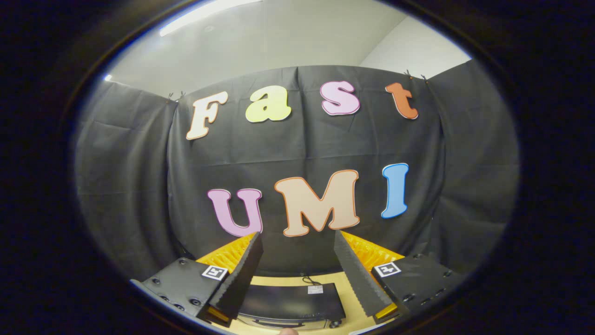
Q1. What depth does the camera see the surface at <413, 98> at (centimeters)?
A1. 63.7 centimeters

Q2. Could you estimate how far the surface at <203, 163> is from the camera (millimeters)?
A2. 663 millimeters

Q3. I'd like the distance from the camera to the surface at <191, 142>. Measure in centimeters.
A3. 67.1 centimeters

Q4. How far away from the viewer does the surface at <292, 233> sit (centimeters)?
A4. 63.1 centimeters

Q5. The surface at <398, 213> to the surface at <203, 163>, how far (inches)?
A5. 40.5 inches

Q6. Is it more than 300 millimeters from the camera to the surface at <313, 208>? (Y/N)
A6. Y

